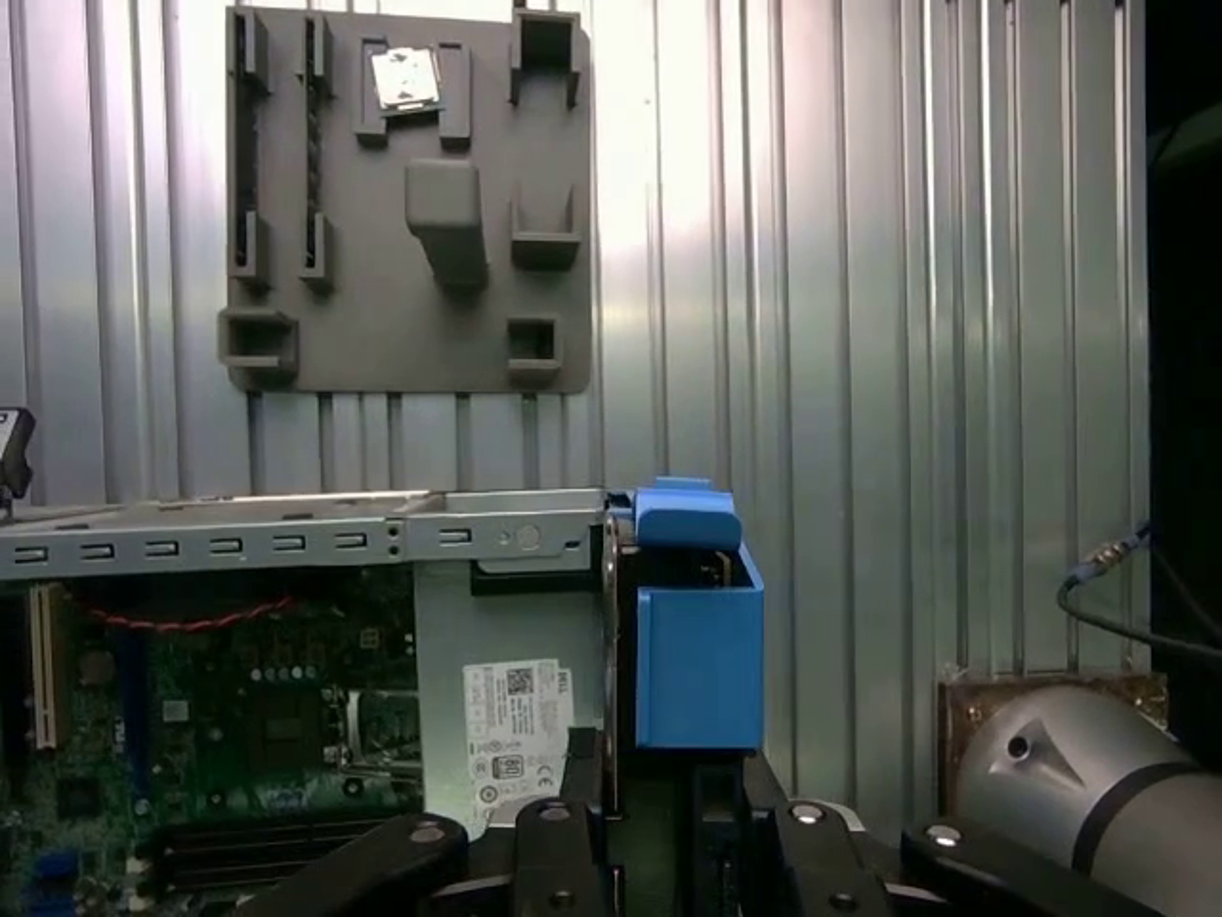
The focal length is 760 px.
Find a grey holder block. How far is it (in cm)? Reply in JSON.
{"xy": [443, 186], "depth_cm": 30.4}
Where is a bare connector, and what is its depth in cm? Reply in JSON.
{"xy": [44, 600], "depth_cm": 39.5}
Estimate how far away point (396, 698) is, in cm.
42.8
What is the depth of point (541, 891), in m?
0.089
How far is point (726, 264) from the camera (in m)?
0.468
